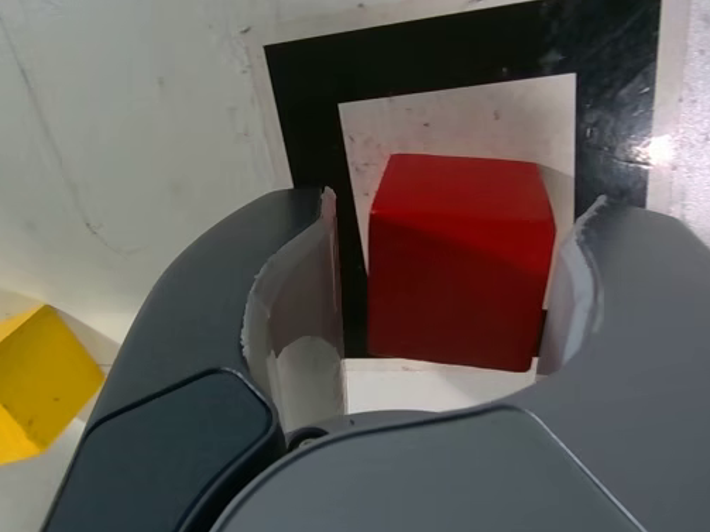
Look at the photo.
Can you tell how much farther the camera is from the yellow cube at (3, 383) than from the red cube at (460, 260) in cm? Use a full sentence. The depth gap between the red cube at (460, 260) and the farther yellow cube at (3, 383) is 6.6 cm.
Can you tell how much farther the camera is from pixel (129, 171) than from pixel (549, 17) in cm? Use a full sentence. The depth gap between pixel (549, 17) and the farther pixel (129, 171) is 4.2 cm.
Can you tell how much farther the camera is from pixel (362, 266) than from pixel (503, 76) in cm? Use a full sentence. The depth gap between pixel (503, 76) and the farther pixel (362, 266) is 3.5 cm.
From where this photo was taken, how far away is pixel (260, 72) in cm? Tell me briefly. Looking through the camera, pixel (260, 72) is about 15.1 cm away.
Along the viewing direction, how far away is pixel (641, 143) in cm? Use a full sentence. Seen from the camera, pixel (641, 143) lies at a depth of 14.4 cm.
How much distance separates the camera from pixel (280, 69) in cm? Tell me briefly. The camera's distance to pixel (280, 69) comes out to 15.0 cm.
